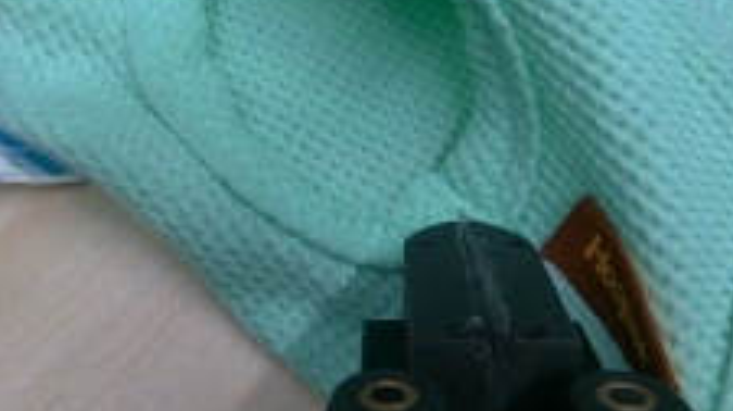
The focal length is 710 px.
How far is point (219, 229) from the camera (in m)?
0.114
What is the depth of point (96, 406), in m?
0.108
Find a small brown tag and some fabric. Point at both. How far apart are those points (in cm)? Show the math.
Small brown tag: at (584, 249), depth ≈ 9.4 cm
Fabric: at (340, 47), depth ≈ 11.1 cm
Gap in the image plane ≈ 4.6 cm
Depth gap = 11.1 − 9.4 = 1.7 cm
Distance = √(gap in the image plane² + depth gap²) = √(4.6² + 1.7²) = 4.9 cm
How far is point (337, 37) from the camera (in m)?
0.111
